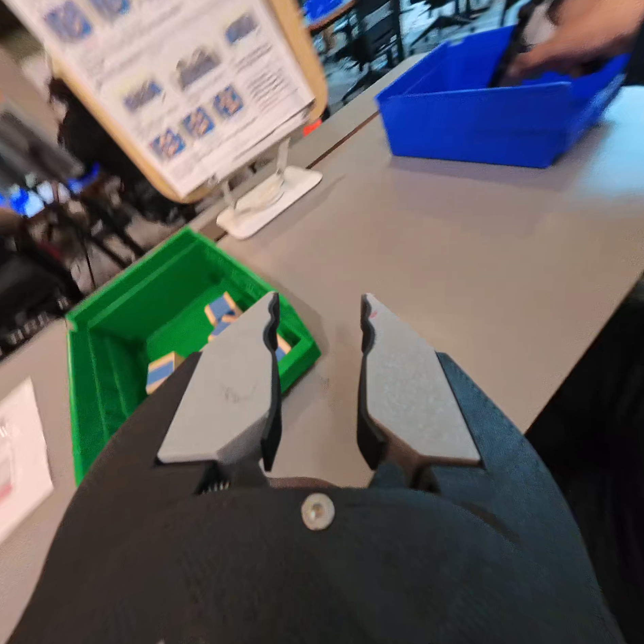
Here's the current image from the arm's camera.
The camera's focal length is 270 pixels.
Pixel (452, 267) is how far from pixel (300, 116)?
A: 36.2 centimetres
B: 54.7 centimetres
A

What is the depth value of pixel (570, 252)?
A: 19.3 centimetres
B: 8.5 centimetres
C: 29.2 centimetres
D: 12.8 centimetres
C

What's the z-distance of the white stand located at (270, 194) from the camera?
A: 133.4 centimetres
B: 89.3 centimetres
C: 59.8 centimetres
C

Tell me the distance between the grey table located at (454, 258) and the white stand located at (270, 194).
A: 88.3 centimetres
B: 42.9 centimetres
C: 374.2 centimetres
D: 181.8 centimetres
B

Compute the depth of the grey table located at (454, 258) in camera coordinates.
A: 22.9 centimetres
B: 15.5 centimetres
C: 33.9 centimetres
C

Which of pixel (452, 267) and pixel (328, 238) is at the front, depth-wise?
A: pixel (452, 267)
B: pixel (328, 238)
A

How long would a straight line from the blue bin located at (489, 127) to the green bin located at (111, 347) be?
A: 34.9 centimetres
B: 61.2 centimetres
B

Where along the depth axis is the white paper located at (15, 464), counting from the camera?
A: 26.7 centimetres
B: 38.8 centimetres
B

